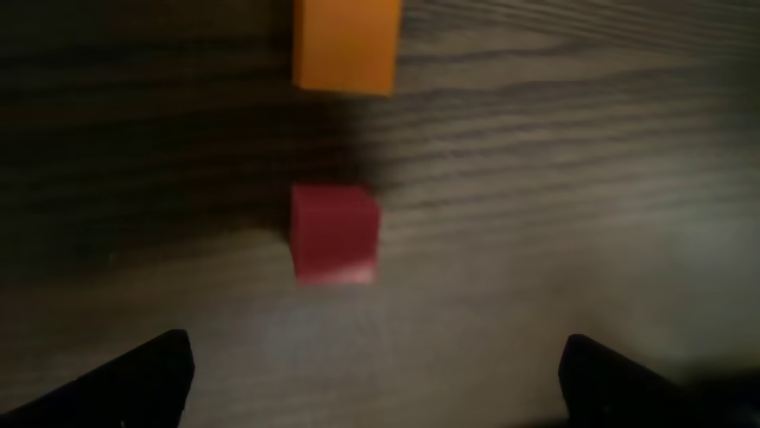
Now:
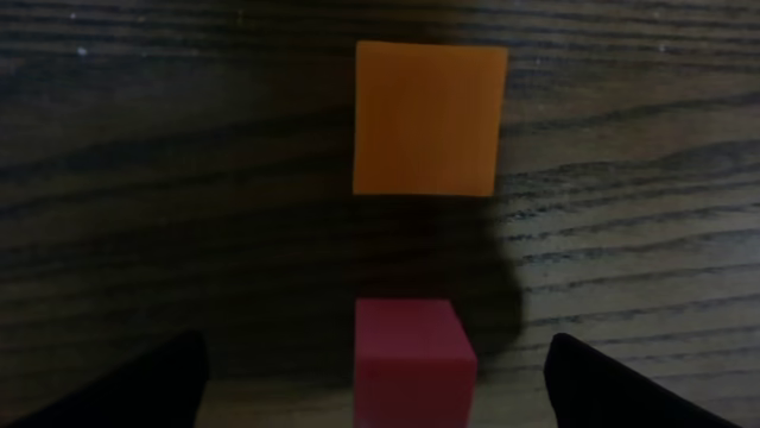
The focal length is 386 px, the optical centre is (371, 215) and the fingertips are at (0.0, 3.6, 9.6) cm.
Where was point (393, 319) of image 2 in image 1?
[322, 193]
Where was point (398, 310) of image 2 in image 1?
[324, 190]
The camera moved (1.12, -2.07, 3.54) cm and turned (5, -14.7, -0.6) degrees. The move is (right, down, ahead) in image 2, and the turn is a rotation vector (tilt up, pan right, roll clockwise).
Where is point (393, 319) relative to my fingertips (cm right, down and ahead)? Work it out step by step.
Match in image 1: (322, 193)
Lens distortion: small
Without the rotation = (322, 193) rotated by (-5, 14.7, 0.6) degrees = (422, 227)
Shift in y = 227 - 319 = -92 px
Pixels from centre = 227 - 215 = 12 px
Depth = (focal length * move down - pixels from centre * move ahead) / shift = (386 * (-2.07) - 12 * 3.54) / (-92) = (-799.02 - 42.48) / (-92) = -841.5 / (-92) = 9.1 cm
Right of the camera = (x - centre x) * depth / focal length = (393 - 371) * 9.1 / 386 = 0.5 cm
Down from the camera = (y - centre y) * depth / focal length = (319 - 215) * 9.1 / 386 = 2.5 cm
From the fingertips = (right, down, depth) - fingertips = (0.5, 2.5, 9.1) - (0.0, 3.6, 9.6) = (0.5, -1.1, -0.5) cm
Between the fingers? maybe
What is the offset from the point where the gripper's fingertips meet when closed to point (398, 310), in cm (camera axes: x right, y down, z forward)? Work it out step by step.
Match in image 1: (324, 190)
Lens distortion: small
Without the rotation = (324, 190) rotated by (-5, 14.7, 0.6) degrees = (424, 224)
Shift in y = 224 - 310 = -86 px
Pixels from centre = 224 - 215 = 9 px
Depth = (focal length * move down - pixels from centre * move ahead) / shift = (386 * (-2.07) - 9 * 3.54) / (-86) = (-799.02 - 31.86) / (-86) = -830.88 / (-86) = 9.7 cm
Right of the camera = (x - centre x) * depth / focal length = (398 - 371) * 9.7 / 386 = 0.7 cm
Down from the camera = (y - centre y) * depth / focal length = (310 - 215) * 9.7 / 386 = 2.4 cm
From the fingertips = (right, down, depth) - fingertips = (0.7, 2.4, 9.7) - (0.0, 3.6, 9.6) = (0.7, -1.2, 0.1) cm
Between the fingers? maybe
